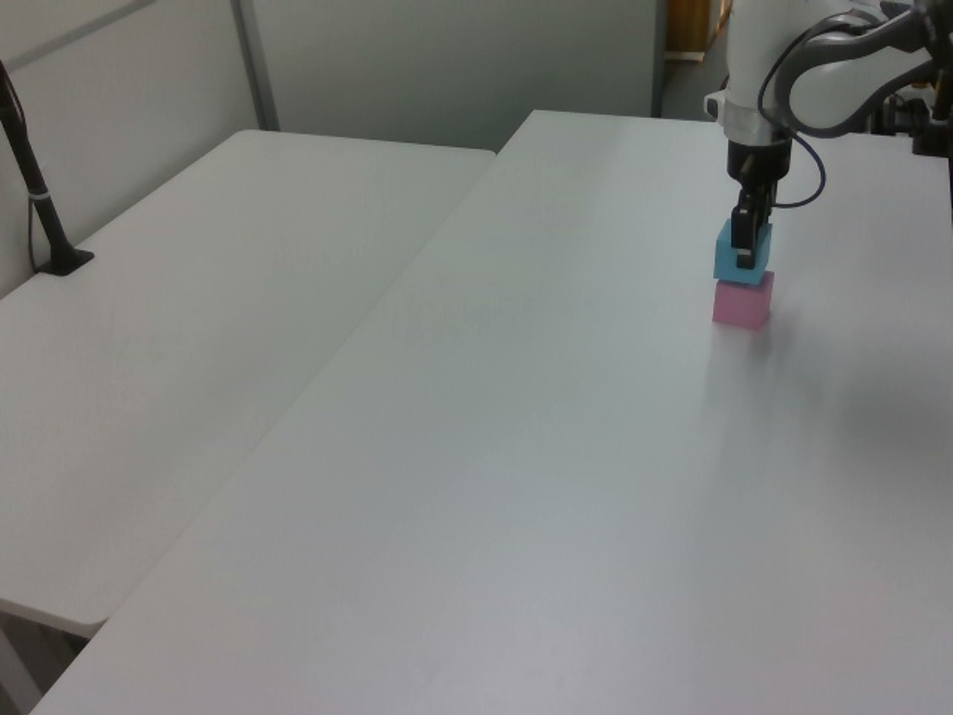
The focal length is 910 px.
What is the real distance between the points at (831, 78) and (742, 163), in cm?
20.6
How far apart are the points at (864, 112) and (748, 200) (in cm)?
22.0
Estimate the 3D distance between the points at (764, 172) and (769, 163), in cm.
1.3
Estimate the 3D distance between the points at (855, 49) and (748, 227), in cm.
27.1
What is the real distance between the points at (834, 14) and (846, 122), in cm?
13.4
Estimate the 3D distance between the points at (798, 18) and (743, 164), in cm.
18.1
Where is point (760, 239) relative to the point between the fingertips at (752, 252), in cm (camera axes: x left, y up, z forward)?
-1.5, 2.0, 1.7
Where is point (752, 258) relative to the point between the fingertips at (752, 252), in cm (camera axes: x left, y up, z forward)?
1.1, -1.2, -3.8
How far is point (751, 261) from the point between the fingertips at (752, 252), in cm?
4.2
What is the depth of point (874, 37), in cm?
88.1
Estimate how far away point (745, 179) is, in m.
1.114
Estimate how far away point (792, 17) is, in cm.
98.0
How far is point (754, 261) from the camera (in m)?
1.180
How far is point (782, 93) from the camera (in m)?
0.949
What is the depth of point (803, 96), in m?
0.924
